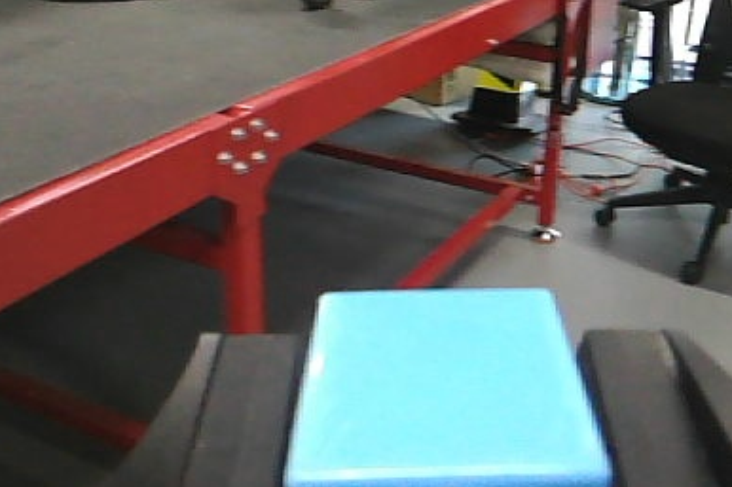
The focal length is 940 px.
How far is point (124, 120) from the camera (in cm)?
118.8
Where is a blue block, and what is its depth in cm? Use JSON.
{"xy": [448, 467], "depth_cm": 8.5}
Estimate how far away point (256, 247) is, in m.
1.29
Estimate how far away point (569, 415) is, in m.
0.09
